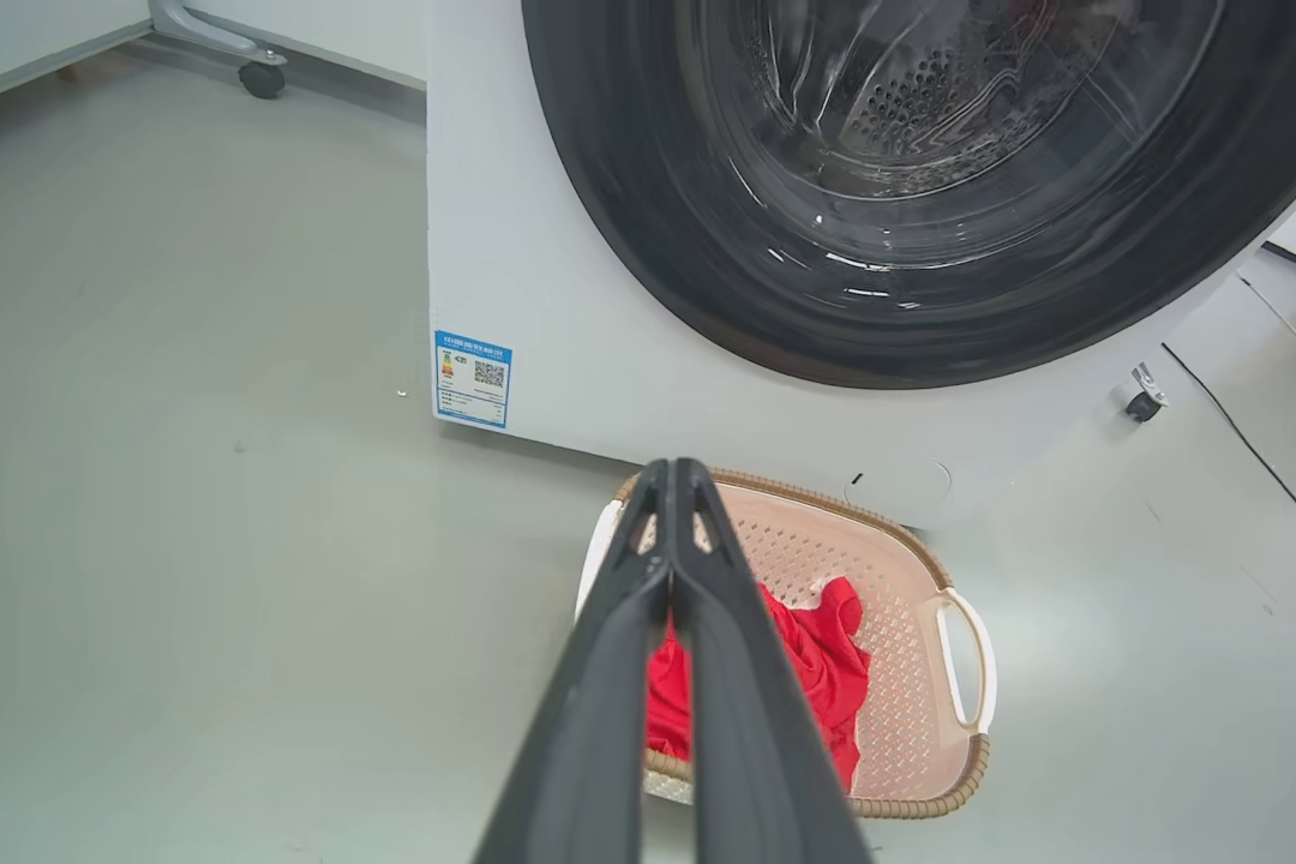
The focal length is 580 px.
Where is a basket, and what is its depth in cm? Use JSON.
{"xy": [815, 541], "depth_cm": 53.1}
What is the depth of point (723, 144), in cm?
38.8
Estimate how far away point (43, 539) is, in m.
0.424
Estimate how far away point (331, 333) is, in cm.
65.9
